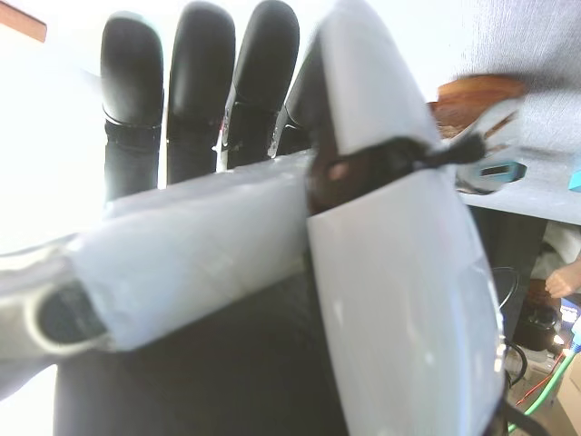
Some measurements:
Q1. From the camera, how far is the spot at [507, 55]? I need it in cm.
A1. 13.0 cm

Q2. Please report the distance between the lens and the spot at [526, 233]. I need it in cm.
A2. 95.6 cm

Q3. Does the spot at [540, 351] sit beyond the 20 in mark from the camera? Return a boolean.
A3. true

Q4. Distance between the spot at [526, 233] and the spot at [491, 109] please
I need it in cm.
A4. 106.6 cm

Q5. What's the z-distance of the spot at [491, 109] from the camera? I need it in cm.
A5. 15.3 cm

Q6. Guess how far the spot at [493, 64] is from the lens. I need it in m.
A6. 0.138 m

